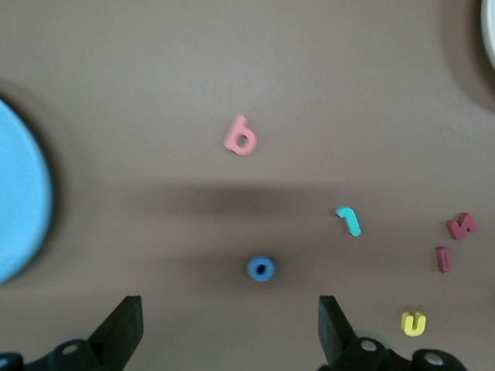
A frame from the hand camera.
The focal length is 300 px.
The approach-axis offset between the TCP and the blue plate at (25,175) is 0.108 m.
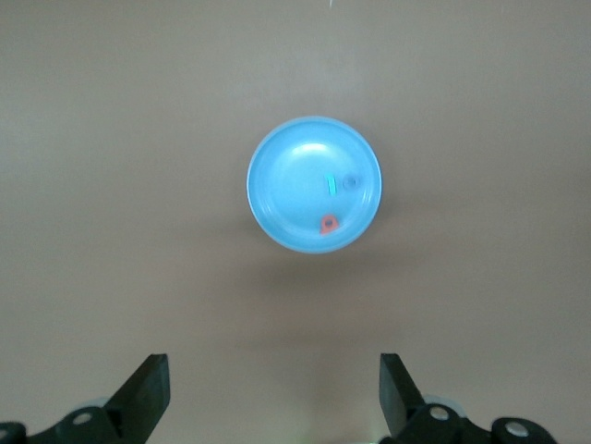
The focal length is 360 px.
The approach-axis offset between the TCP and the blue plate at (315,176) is 0.386 m.
